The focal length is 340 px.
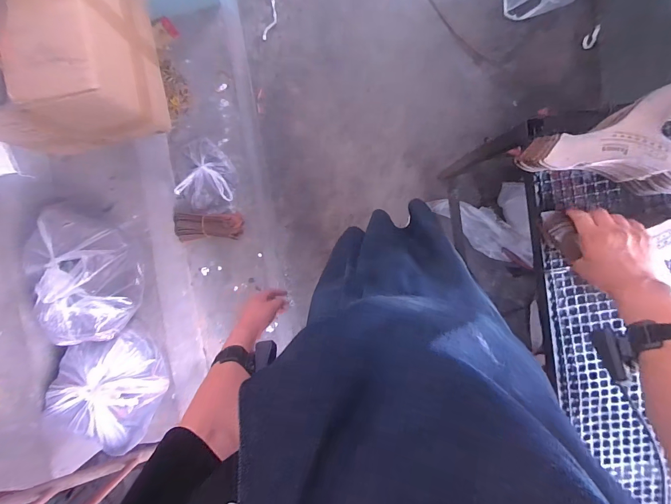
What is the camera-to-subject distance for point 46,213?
89.5cm

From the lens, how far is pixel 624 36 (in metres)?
1.069

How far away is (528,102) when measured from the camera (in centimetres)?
122.0

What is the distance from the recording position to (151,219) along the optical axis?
108.9cm

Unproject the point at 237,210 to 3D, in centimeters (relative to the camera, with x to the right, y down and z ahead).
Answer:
(-34.0, -14.4, 116.7)

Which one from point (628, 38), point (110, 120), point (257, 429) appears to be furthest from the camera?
point (628, 38)

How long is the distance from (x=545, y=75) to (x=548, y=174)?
939mm

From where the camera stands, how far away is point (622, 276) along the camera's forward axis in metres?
0.450

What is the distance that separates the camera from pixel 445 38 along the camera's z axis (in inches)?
48.34

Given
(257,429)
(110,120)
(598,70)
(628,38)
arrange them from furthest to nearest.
(598,70) > (628,38) > (110,120) > (257,429)

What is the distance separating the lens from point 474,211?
1230mm

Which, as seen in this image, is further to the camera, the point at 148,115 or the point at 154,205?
the point at 154,205

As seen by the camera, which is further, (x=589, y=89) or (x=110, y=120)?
(x=589, y=89)

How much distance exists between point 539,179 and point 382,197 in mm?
768

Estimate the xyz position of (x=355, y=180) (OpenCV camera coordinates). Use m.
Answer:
(0.081, -0.287, 1.341)

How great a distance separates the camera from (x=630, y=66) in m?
1.048

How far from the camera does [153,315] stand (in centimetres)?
102.4

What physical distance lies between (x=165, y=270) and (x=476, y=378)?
1151 millimetres

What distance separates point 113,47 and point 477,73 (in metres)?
1.156

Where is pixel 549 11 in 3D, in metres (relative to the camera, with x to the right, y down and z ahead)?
(0.753, -0.843, 1.177)

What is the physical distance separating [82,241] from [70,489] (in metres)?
0.658

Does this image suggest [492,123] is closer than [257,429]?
No

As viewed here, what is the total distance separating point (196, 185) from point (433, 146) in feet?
2.826
